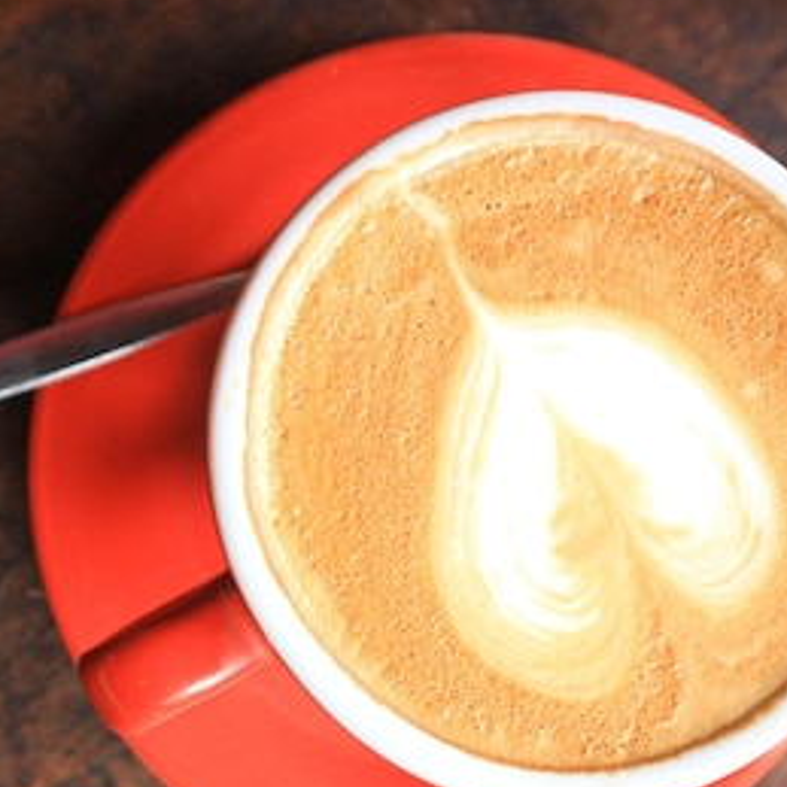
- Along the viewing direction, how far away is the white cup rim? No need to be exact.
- 0.33 m
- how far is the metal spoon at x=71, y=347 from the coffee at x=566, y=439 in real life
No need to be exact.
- 0.08 m
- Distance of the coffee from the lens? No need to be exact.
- 0.33 m
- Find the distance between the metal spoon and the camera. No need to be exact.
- 0.36 m
